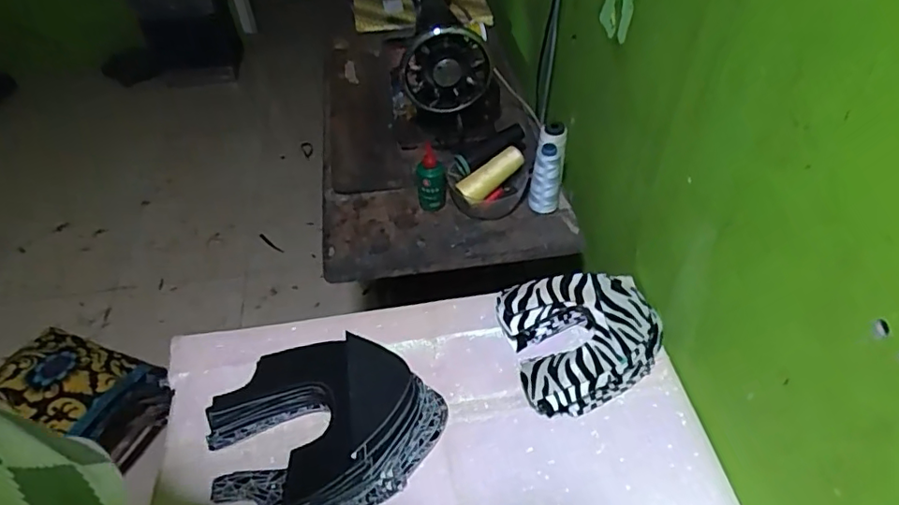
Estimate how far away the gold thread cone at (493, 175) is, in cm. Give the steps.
Edges: (462, 196), (523, 154)
Physical span ≈ 11.1 cm
Span in the image = √((523 - 462)² + (196 - 154)²) = 74 px
Focal length ≈ 570 px
Distance from the camera = focal length · physical span / span in the image = 570 · 11.1 / 74 = 85.5 cm
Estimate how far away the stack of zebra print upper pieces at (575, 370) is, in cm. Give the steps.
Edges: (500, 323), (662, 324)
Physical span ≈ 19.7 cm
Span in the image = √((662 - 500)² + (324 - 323)²) = 162 px
Distance from the camera = focal length · physical span / span in the image = 570 · 19.7 / 162 = 69.3 cm
